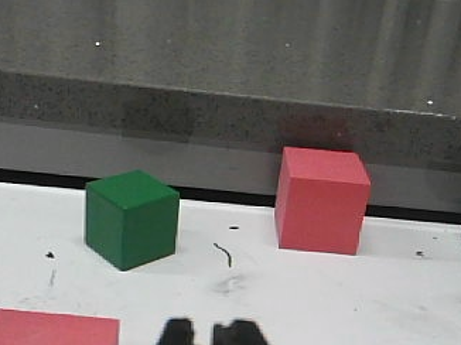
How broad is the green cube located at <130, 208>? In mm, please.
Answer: 64 mm
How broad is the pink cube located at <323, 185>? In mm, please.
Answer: 66 mm
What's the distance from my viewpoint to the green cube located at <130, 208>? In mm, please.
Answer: 456 mm
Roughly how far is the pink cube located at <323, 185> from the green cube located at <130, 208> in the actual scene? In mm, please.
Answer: 142 mm
